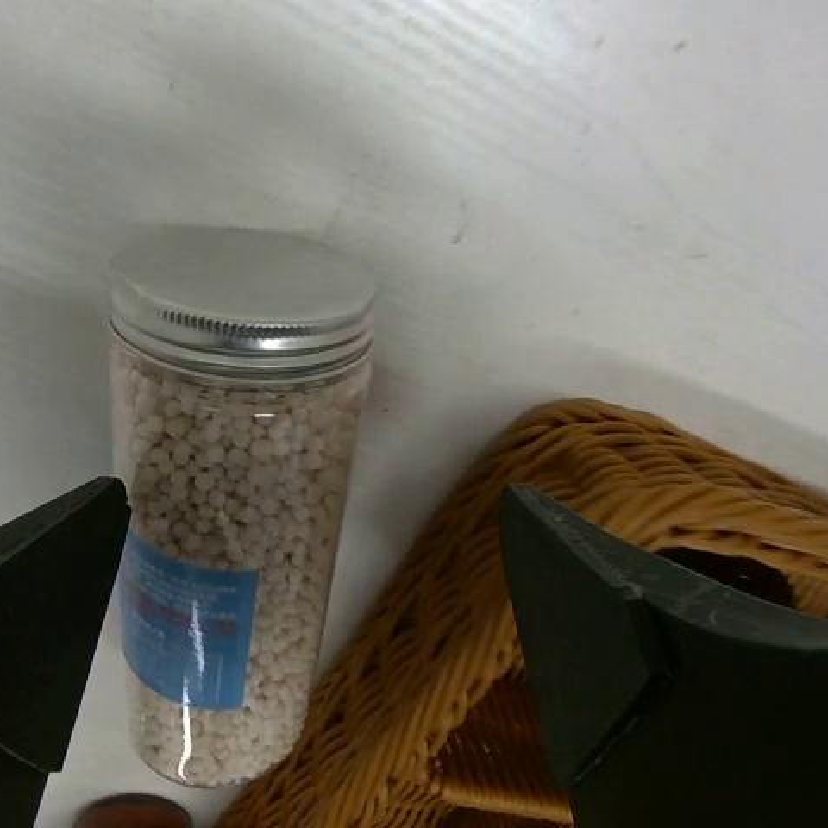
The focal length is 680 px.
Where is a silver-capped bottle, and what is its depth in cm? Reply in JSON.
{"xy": [235, 520], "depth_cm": 14.7}
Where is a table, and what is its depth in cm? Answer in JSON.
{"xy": [571, 173], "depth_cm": 17.0}
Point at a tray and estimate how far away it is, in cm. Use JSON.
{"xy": [464, 604], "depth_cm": 18.7}
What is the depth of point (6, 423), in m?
0.191
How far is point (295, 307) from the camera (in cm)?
13.9
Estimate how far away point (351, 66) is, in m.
0.152
